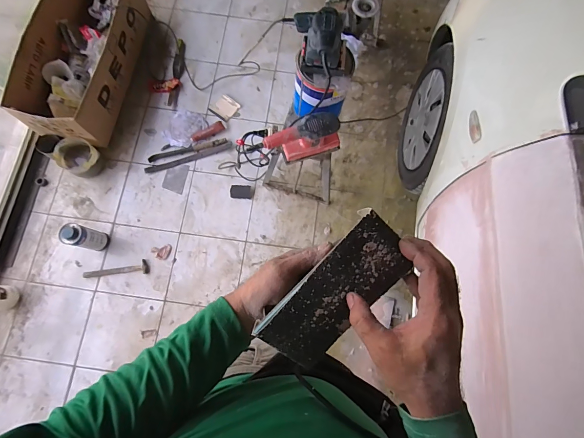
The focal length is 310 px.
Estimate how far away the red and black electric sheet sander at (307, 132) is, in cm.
98.9
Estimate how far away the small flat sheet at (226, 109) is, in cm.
159.9
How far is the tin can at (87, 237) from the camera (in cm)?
134.5
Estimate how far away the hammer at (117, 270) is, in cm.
141.2
